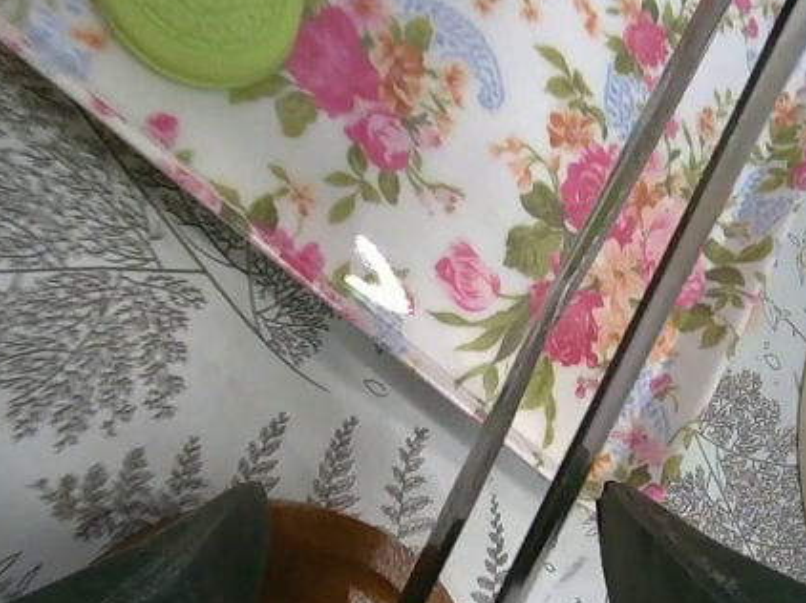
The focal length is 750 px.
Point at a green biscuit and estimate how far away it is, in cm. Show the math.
Pixel: (195, 6)
Endpoints: (104, 15), (300, 15)
Size in the image = 300 - 104 = 196 px
Real size ~ 4.2 cm
Distance from the camera = focal length * real size / size in the image = 750 * 4.2 / 196 = 16.1 cm
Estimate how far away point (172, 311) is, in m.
0.165
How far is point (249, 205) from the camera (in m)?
0.171
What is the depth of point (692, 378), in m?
0.227
